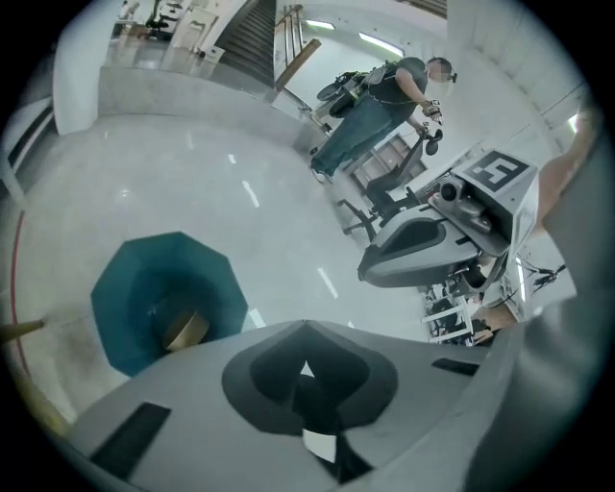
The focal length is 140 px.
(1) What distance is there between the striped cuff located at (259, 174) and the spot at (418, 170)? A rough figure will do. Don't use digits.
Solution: Not in view.
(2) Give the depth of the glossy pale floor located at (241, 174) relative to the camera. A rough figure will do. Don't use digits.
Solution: Seventy-seven centimetres.
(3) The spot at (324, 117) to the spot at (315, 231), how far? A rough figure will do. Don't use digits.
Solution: Two hundred ninety-three centimetres.
